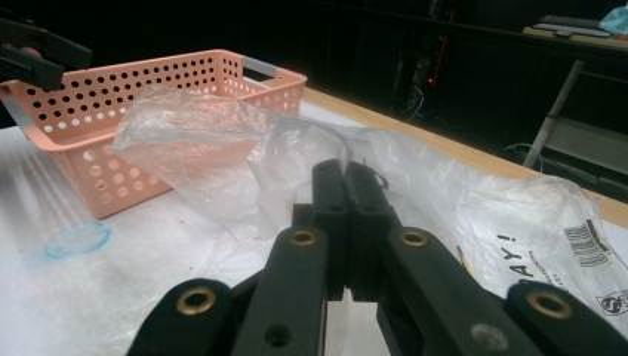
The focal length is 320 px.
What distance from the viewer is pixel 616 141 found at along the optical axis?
1.270 metres

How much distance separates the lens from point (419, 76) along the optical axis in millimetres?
1889

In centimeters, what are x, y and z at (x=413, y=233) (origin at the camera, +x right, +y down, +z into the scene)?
(2.3, 1.3, 7.3)

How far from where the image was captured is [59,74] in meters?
0.274

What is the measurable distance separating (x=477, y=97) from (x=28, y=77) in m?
1.819

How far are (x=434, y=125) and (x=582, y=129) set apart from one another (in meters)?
0.692

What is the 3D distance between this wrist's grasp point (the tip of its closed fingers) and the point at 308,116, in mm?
442

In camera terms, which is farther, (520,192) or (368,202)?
(520,192)

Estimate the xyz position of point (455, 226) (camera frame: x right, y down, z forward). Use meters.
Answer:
(0.132, 0.045, 0.298)

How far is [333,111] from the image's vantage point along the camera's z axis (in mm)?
574

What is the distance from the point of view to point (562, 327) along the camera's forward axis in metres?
0.051

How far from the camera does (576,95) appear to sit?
1.297 meters

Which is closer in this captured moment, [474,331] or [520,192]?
[474,331]

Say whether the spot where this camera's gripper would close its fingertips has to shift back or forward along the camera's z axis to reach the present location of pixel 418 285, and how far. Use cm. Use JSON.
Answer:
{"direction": "back", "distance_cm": 5.5}

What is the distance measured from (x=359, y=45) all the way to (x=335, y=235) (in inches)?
61.05

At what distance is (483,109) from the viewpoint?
166.3 centimetres

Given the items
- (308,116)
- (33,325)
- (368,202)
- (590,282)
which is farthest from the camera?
(308,116)

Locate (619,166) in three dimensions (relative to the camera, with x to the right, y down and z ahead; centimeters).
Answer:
(124.1, -4.4, 129.6)

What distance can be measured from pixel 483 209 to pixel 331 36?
1.284 meters

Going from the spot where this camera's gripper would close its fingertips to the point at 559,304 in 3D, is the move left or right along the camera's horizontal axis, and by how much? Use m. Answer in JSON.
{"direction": "right", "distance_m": 0.034}

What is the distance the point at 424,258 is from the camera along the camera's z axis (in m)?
0.064

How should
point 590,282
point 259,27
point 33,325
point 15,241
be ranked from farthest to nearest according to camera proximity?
point 259,27
point 15,241
point 590,282
point 33,325

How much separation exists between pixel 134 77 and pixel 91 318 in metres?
0.345

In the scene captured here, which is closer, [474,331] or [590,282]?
[474,331]

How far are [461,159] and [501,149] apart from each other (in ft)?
4.596

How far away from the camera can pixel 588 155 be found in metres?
1.347

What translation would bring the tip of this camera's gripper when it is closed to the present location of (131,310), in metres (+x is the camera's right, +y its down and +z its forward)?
(-0.138, 0.087, 0.114)
